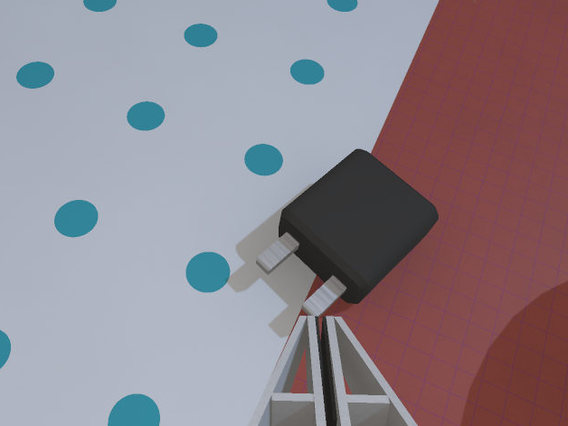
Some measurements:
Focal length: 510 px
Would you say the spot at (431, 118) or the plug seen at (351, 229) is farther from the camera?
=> the spot at (431, 118)
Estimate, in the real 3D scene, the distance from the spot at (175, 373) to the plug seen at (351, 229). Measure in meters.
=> about 0.075 m
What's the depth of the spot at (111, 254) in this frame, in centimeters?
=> about 18.1 cm
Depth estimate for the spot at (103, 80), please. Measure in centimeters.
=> about 22.0 cm
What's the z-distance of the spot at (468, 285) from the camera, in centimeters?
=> about 19.0 cm
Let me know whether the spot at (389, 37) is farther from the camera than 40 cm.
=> no
